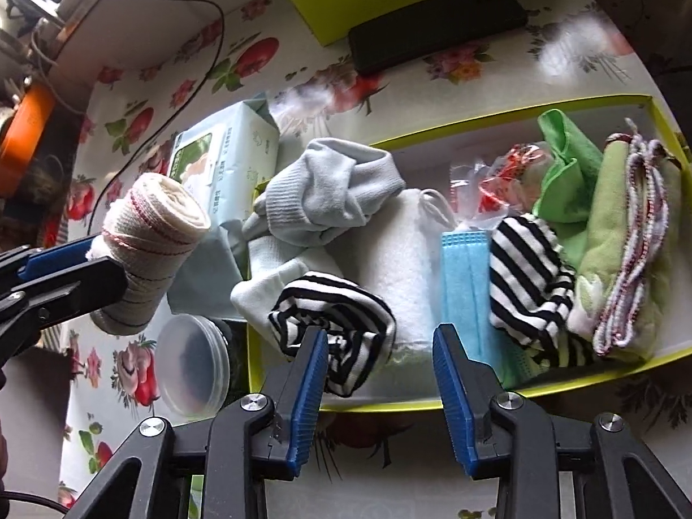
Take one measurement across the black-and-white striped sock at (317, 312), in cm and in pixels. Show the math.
Physical span ~ 6.2 cm
Edge pixels: (286, 285), (376, 363)
Span in pixels = sqrt((376 - 286)**2 + (363 - 285)**2) = 119 px
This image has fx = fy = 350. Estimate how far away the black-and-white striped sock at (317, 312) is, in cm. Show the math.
Distance = focal length * physical span / span in pixels = 350 * 6.2 / 119 = 18.2 cm
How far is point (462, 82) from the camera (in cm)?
24.6
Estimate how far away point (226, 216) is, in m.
0.212
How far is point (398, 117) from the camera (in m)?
0.257
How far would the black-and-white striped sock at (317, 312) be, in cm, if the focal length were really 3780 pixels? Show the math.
Distance = focal length * physical span / span in pixels = 3780 * 6.2 / 119 = 196.9 cm
